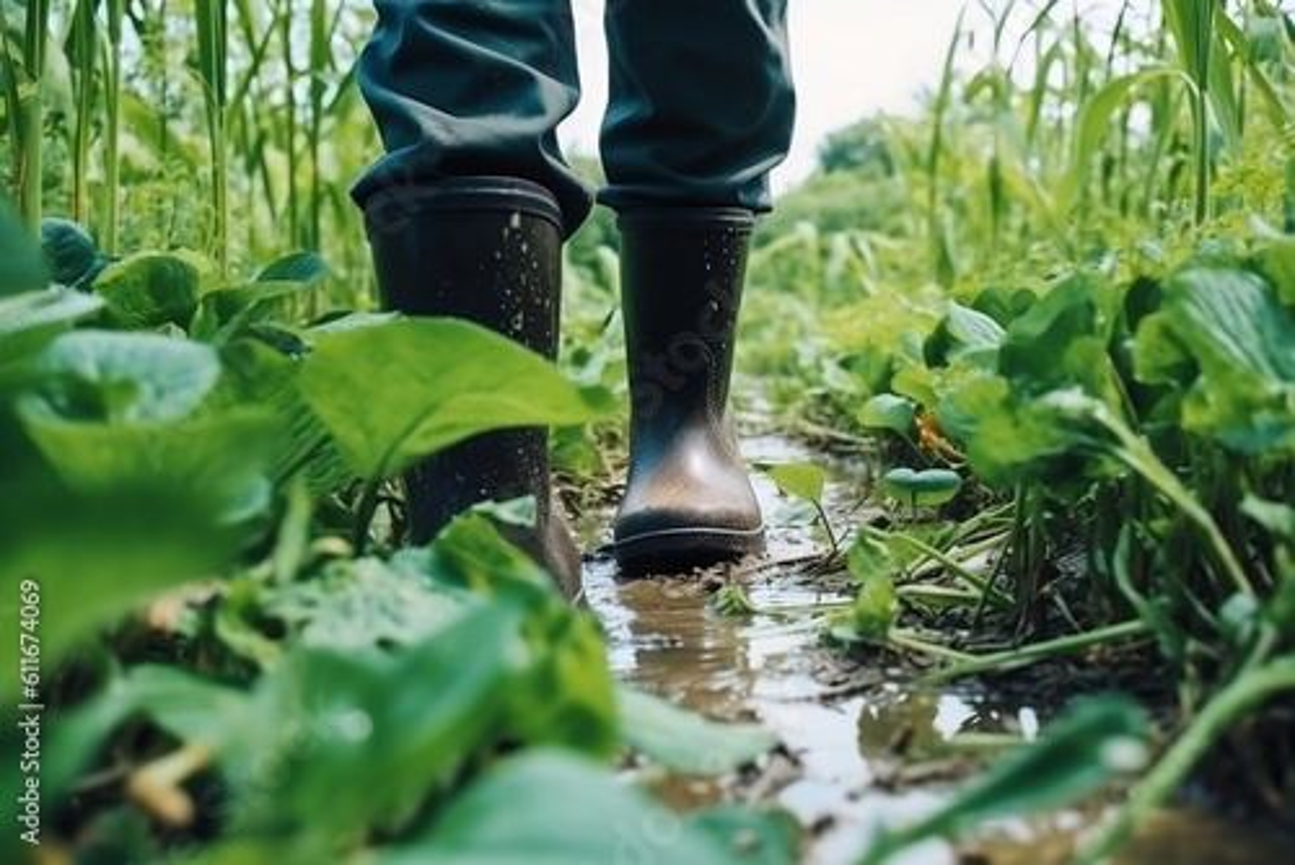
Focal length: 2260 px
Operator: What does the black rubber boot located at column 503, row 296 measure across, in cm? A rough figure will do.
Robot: It measures about 12 cm.
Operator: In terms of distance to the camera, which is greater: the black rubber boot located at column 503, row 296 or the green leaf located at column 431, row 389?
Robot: The black rubber boot is more distant.
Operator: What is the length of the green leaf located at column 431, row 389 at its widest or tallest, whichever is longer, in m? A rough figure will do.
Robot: I make the green leaf located at column 431, row 389 about 0.17 m.
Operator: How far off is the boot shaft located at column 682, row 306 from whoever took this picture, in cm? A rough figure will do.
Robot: Maybe 207 cm.
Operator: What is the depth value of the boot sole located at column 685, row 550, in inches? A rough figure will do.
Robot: 75 in or so.
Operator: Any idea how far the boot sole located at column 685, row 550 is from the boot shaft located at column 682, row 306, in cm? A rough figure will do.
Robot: They're about 28 cm apart.
